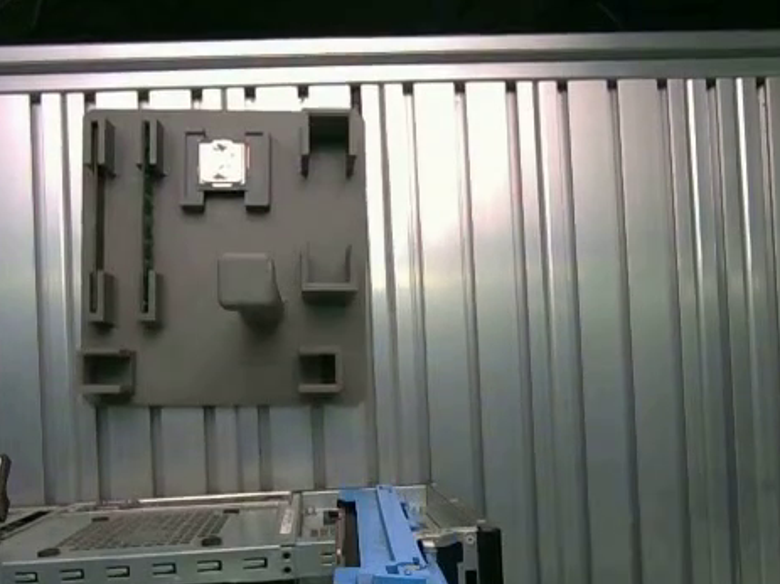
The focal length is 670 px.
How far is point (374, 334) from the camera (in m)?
0.500
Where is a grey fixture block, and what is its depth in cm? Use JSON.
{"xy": [228, 216], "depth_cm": 48.5}
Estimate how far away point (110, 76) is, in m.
0.493
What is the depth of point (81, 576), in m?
0.318
